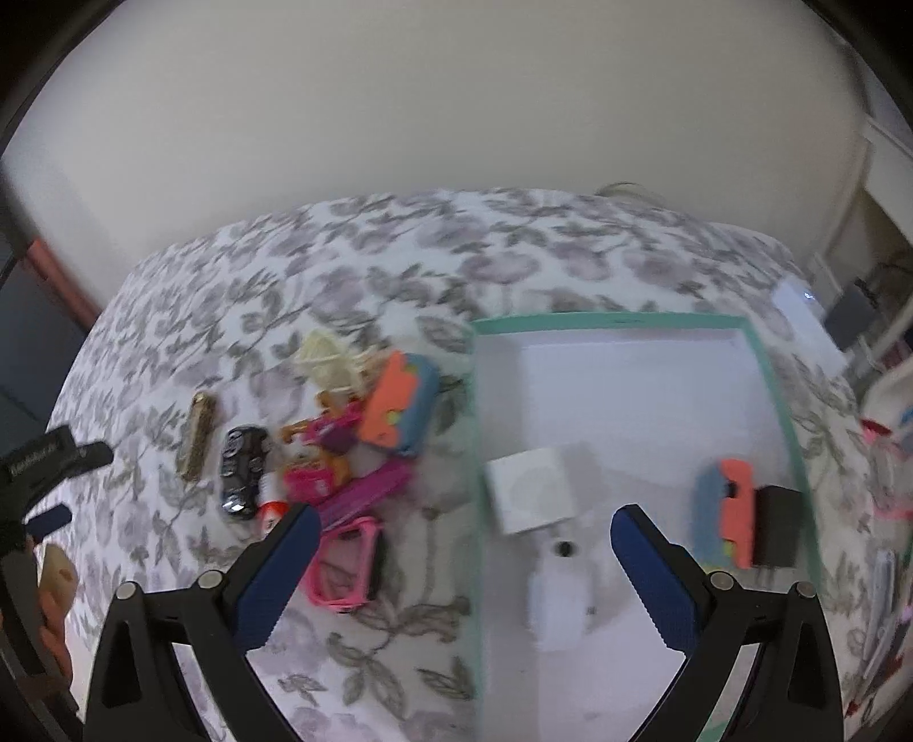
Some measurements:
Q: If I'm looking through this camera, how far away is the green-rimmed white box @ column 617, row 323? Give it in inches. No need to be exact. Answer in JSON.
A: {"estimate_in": 9}
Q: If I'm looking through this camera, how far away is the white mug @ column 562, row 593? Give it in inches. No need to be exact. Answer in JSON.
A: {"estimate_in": 6}
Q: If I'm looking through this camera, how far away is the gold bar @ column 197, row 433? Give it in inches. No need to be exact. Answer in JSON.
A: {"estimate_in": 10}
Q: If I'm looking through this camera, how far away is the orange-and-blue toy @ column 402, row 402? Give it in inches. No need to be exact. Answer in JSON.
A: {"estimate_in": 9}
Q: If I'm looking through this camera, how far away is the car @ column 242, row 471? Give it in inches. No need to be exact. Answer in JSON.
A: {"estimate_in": 8}
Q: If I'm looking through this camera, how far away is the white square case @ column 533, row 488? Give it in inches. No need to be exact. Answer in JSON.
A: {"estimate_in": 7}
